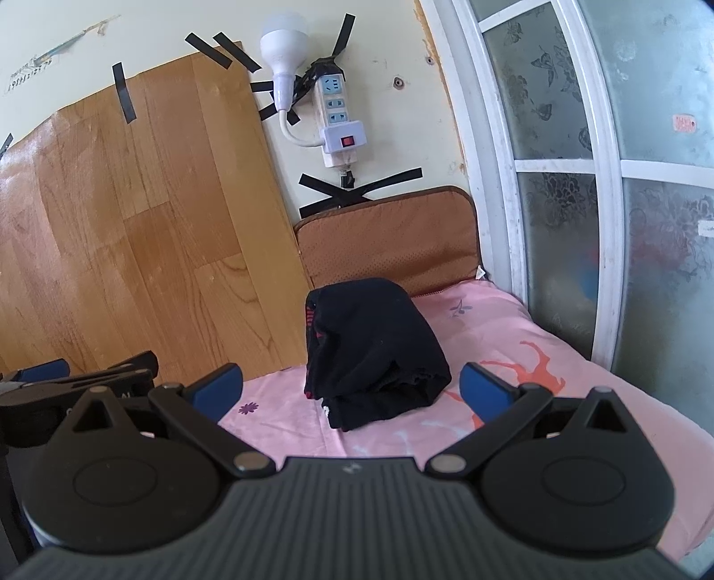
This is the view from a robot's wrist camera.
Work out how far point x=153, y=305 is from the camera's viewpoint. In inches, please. Around 18.9 inches
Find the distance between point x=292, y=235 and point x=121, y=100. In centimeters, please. Around 37.8 centimeters
